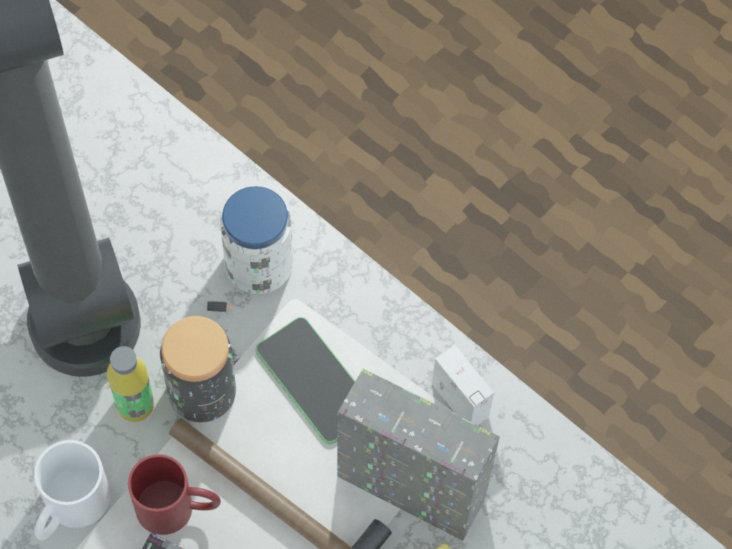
Operator: From the camera's point of view, is the point at column 93, row 256 more than 0.9 m away?
Robot: Yes
Operator: How far off is the mug at column 70, row 487 from whoever took this picture? (Unit: meters)
Robot: 2.38 m
Operator: Estimate depth: the point at column 176, row 212. (Unit: meters)
Robot: 2.53 m
Operator: Now find how far the mug at column 70, row 487 is from the point at column 176, row 212. (Unit: meters)
Robot: 0.38 m
Operator: Is the jar at column 198, row 369 out past 5 m from the camera?
Robot: No
Operator: What's the depth of the box at column 462, row 387 in this frame? (Unit: meters)
Robot: 2.35 m
